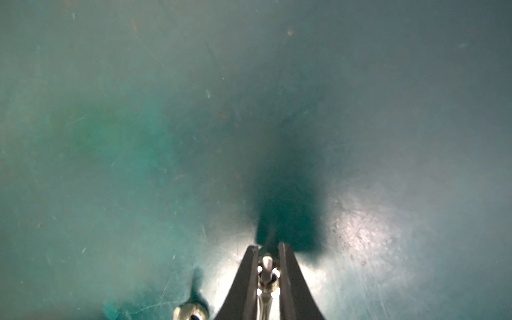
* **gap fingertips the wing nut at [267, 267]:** 0.4 centimeters
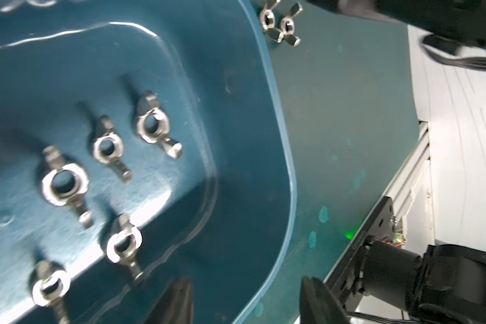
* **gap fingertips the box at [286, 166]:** 7.9 centimeters
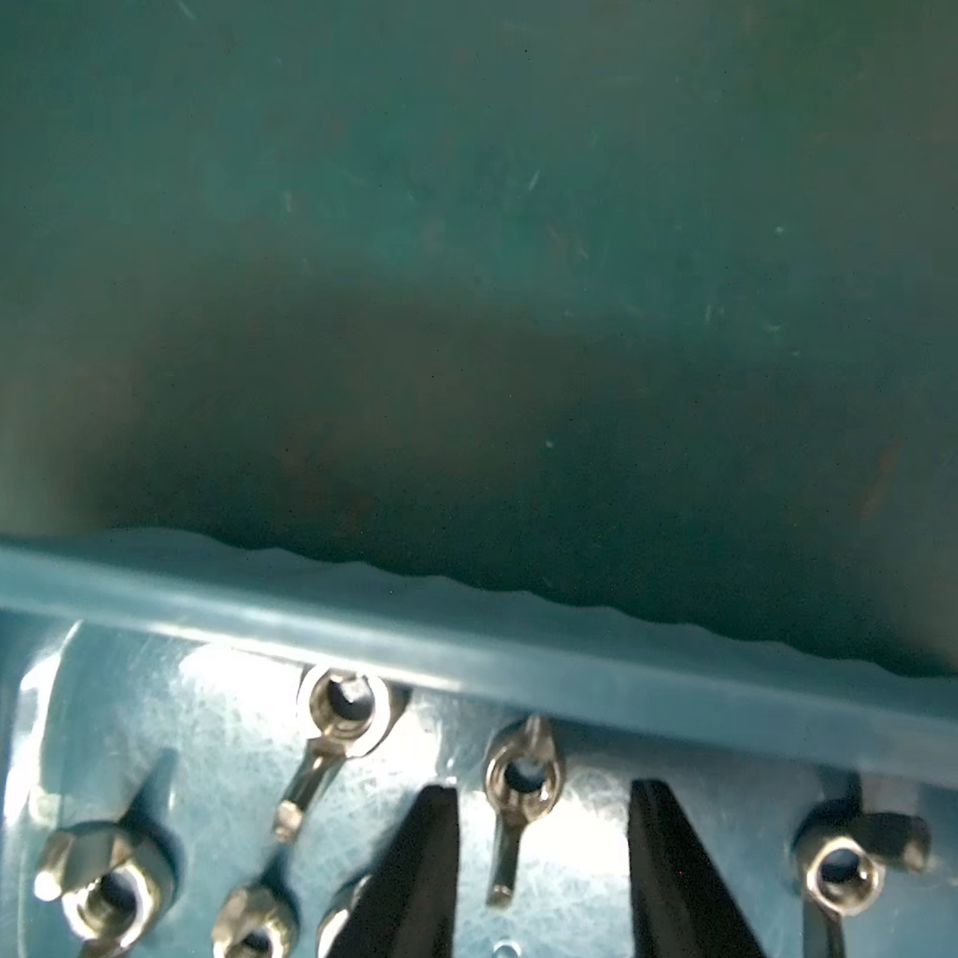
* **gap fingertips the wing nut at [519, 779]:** 3.0 centimeters
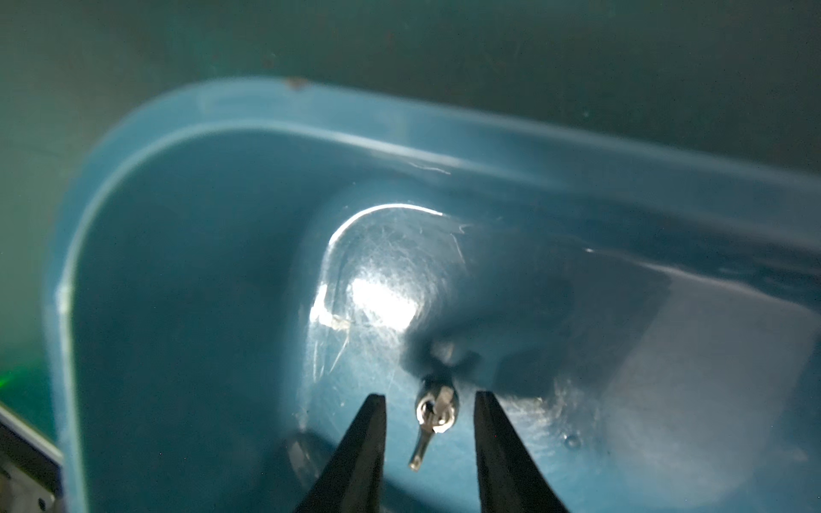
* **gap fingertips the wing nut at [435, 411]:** 1.9 centimeters
